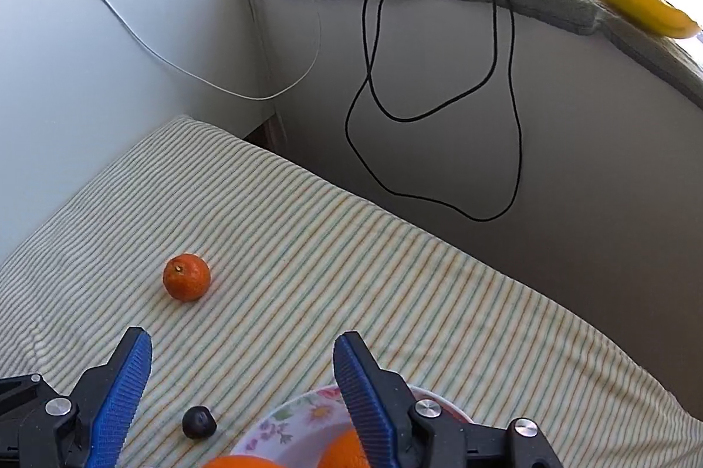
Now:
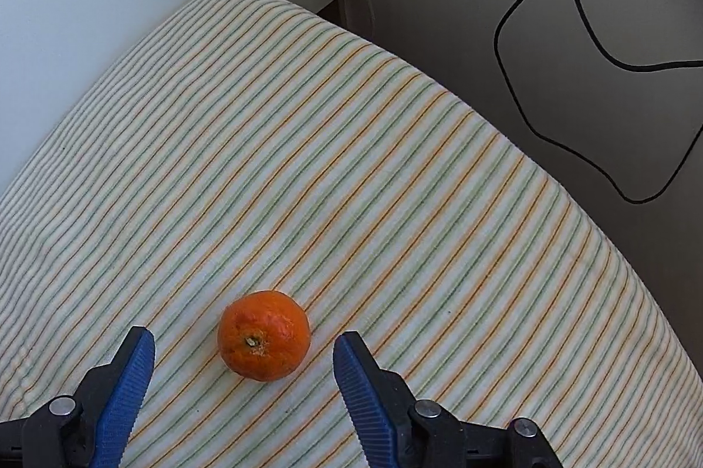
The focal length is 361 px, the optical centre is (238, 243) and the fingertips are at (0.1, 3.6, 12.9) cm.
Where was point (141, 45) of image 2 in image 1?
[129, 151]
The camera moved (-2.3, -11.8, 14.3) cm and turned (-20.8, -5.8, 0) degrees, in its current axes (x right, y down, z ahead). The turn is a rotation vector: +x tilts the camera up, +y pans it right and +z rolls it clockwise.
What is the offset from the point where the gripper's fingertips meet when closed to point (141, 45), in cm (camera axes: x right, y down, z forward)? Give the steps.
In image 1: (129, 151)
Lens distortion: too large to triangulate
Depth by eye ≈ 24.3 cm
Right of the camera ≈ -7.6 cm
Down from the camera ≈ -15.4 cm
From the fingertips = (right, down, depth) - fingertips = (-7.6, -15.4, 24.3) - (0.1, 3.6, 12.9) = (-7.7, -19.0, 11.4) cm
Between the fingers? no
